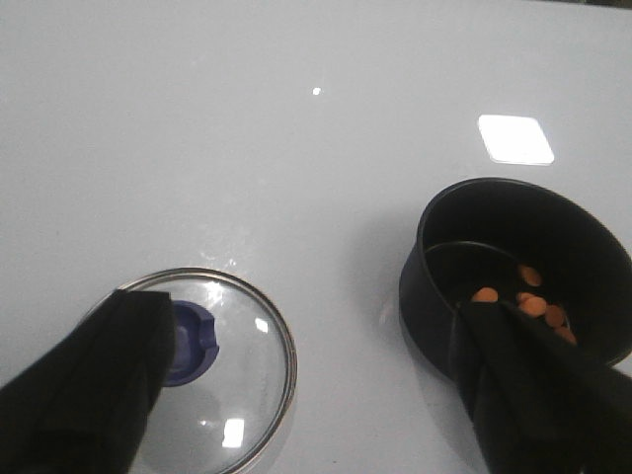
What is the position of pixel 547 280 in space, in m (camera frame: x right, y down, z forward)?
(0.207, 0.059, 0.438)

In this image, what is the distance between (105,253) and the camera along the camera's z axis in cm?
42.2

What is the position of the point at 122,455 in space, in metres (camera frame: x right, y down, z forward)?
(-0.027, 0.033, 0.068)

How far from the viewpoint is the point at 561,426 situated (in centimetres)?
8.1

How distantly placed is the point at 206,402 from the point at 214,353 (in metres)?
0.06

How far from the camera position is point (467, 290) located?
1.426ft

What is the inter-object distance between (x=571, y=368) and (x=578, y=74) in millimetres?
730

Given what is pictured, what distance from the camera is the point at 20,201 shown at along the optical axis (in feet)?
1.46

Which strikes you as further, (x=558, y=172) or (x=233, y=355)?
(x=558, y=172)

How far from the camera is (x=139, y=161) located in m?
0.49

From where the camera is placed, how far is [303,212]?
1.561 ft

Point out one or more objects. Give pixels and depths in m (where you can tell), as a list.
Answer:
- blue knob (194, 342): 0.333 m
- clear glass steel-rimmed lid (233, 370)

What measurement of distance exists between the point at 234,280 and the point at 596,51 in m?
0.67

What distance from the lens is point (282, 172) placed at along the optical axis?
50.8cm

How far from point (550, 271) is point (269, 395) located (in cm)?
26.7

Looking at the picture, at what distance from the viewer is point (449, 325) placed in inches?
13.07

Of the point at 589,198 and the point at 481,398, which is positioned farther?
the point at 589,198

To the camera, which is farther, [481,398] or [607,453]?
[481,398]
